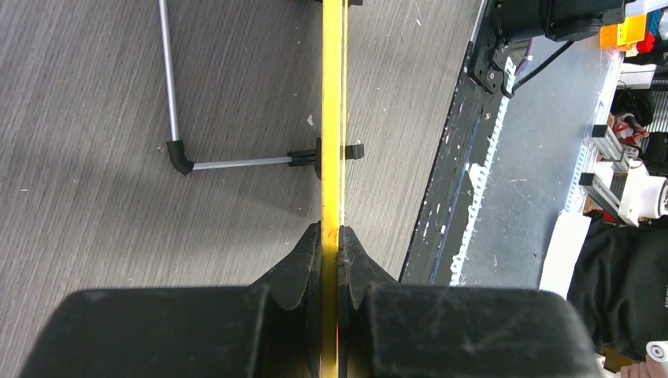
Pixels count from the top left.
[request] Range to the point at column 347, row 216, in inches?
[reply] Approx. 14.2 in
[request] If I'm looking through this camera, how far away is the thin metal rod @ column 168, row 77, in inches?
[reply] Approx. 9.4 in
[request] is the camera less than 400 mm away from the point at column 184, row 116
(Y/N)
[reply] Y
